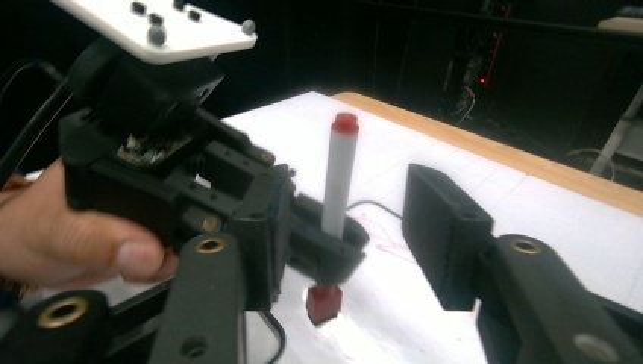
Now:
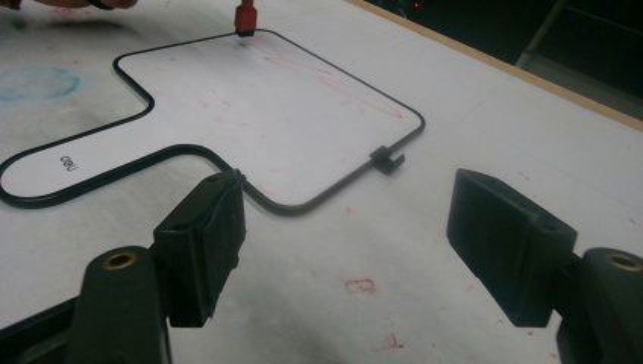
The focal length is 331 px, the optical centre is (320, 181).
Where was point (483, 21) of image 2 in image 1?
[562, 92]
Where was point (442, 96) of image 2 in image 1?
[580, 275]
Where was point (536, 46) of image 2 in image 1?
[635, 112]
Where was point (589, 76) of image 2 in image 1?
out of view
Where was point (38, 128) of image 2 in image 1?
out of view
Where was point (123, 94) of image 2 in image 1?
[254, 321]
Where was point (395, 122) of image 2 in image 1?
hidden
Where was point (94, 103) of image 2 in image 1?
hidden
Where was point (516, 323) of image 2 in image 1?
on the gripper
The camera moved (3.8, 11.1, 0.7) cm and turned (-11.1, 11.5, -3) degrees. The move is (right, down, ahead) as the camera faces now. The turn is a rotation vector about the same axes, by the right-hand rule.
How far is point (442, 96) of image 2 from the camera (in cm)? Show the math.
In image 1: (580, 275)
Lens distortion: small
Corrected for the turn = (580, 275) rotated by (11.1, -11.5, 3) degrees = (477, 211)
Parallax in y = 211 - 96 = 115 px
Pixels from centre = 211 - 181 = 30 px
Depth = (focal length · move down - pixels from centre · move ahead) / parallax = (331 · 11.1 - 30 · 0.7) / 115 = (3674.1 - 21) / 115 = 3653.1 / 115 = 31.8 cm
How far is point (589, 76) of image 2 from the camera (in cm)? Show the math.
In image 1: out of view, so can't triangulate
Estimated depth ≈ 134.7 cm
